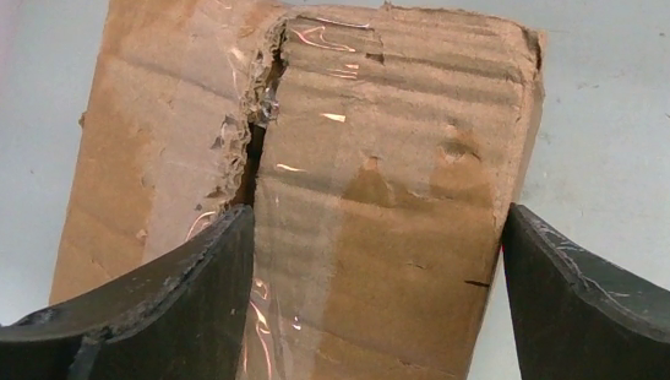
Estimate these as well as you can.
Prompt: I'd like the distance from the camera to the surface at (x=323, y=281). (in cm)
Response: 13.6 cm.

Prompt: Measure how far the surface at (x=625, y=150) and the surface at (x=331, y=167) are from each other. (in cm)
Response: 26.3 cm.

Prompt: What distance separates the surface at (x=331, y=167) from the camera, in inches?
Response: 5.3 in.

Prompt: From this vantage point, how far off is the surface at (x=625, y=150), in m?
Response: 0.318 m.

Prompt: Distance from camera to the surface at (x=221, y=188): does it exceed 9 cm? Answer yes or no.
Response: Yes.

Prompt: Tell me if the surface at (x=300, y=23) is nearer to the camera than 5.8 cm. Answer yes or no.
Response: No.

